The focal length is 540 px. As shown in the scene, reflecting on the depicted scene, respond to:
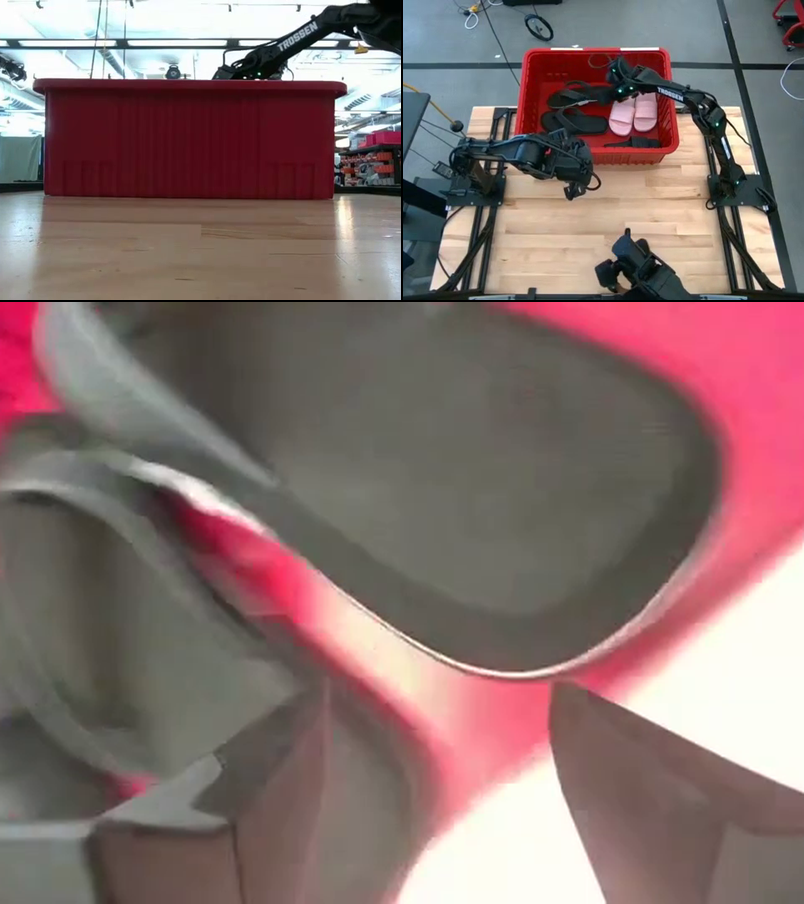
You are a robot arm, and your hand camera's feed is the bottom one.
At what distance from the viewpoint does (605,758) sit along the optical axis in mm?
84

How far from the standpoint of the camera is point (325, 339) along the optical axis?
0.201 m

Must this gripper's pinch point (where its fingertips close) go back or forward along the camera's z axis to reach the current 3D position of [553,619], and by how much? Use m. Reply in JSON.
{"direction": "forward", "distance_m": 0.058}

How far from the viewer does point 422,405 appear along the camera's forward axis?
0.617 ft

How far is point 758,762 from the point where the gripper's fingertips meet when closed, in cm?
7.8

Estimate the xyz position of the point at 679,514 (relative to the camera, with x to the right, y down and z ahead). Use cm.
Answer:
(7.9, -2.5, 15.4)

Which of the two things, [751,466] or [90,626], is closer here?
[751,466]

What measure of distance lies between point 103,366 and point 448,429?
0.424 ft

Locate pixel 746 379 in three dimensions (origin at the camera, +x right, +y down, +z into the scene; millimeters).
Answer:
(97, -63, 152)

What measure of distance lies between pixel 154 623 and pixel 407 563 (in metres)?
0.108

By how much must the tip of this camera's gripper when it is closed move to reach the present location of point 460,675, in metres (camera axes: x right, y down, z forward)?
(0.011, 0.006, 0.080)

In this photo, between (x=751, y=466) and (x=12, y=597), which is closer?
(x=751, y=466)

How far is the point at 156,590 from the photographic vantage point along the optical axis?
216 mm

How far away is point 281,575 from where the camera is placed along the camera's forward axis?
8.77 inches

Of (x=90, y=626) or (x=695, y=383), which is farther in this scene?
(x=90, y=626)

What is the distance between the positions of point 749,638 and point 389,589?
105 millimetres

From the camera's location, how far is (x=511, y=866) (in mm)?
171

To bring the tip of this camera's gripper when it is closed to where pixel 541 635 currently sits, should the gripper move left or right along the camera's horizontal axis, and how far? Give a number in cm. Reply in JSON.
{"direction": "right", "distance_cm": 3.4}

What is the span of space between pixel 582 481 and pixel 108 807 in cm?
23.0

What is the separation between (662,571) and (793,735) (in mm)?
51

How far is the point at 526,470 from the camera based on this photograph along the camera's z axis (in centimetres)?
17.4

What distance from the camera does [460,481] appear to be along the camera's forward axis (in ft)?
0.598

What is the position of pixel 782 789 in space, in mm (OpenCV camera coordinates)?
(46, 23, 65)

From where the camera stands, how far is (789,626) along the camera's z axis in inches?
5.23

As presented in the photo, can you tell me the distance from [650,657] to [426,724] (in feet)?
0.258
